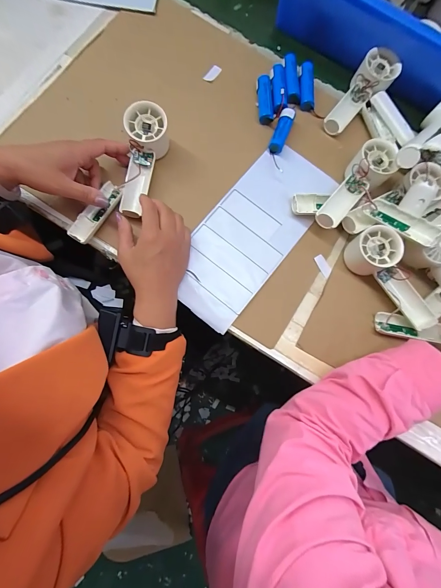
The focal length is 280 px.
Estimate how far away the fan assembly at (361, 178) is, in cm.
41.2
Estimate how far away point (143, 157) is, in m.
0.381
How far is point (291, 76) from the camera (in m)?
0.453
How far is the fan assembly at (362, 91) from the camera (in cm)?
45.1
